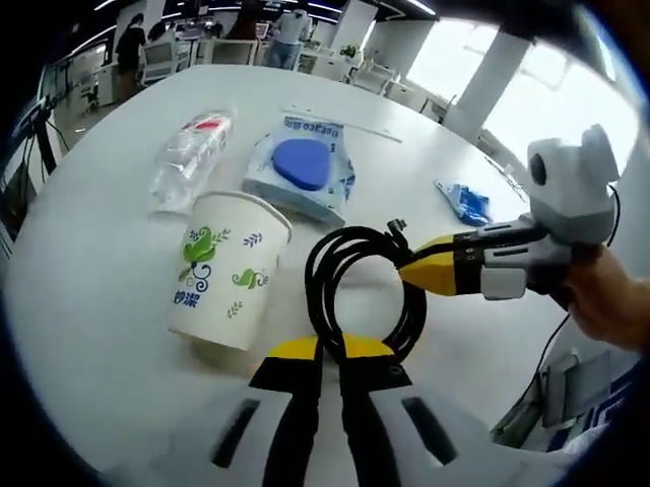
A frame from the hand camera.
Q1. What's the z-distance of the spot at pixel [182, 100] from the camera?
(a) 44.2 centimetres
(b) 63.6 centimetres
(c) 30.7 centimetres
A1. c

Q2. Let me know the depth of the spot at pixel [504, 213].
(a) 48.8 centimetres
(b) 32.1 centimetres
(c) 74.2 centimetres
(d) 21.1 centimetres
A2. a

Q3. The spot at pixel [512, 193] is how far from the camera?
(a) 39.8 centimetres
(b) 79.0 centimetres
A3. b

Q4. please estimate depth for the spot at pixel [206, 224]
(a) 10.2 centimetres
(b) 6.5 centimetres
(c) 16.0 centimetres
(d) 25.1 centimetres
A4. a

Q5. Which lies at the greater depth: the spot at pixel [459, 85] or the spot at pixel [415, 259]?
(a) the spot at pixel [415, 259]
(b) the spot at pixel [459, 85]
A5. b

Q6. Please tell me the depth of the spot at pixel [259, 204] as seen from the camera.
(a) 23.5 centimetres
(b) 12.0 centimetres
A6. b

Q7. Let me check the distance from the spot at pixel [259, 204] to the spot at pixel [459, 85].
(a) 758.5 centimetres
(b) 371.5 centimetres
A7. b

Q8. Report the point-to-point distance between the spot at pixel [415, 259] and the spot at pixel [182, 100].
(a) 102.1 centimetres
(b) 27.4 centimetres
(c) 14.2 centimetres
(d) 52.8 centimetres
A8. d

